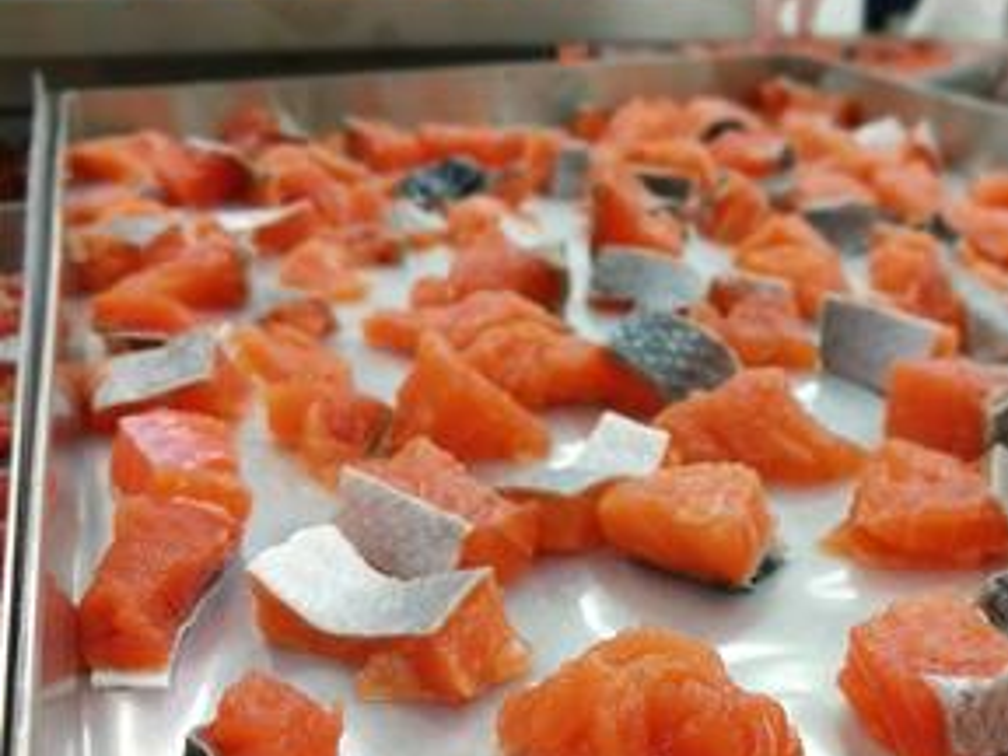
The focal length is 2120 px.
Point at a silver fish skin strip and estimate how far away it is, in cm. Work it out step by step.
Location: (355, 589)
Edge pixels: (250, 565), (453, 610)
Size in the image = √((453 - 250)² + (610 - 565)²) = 208 px
Actual size ≈ 4.5 cm
Depth = focal length · actual size / size in the image = 2120 · 4.5 / 208 = 45.9 cm
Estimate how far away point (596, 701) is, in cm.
40.7
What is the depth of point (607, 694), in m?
0.408
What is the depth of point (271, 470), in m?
0.540
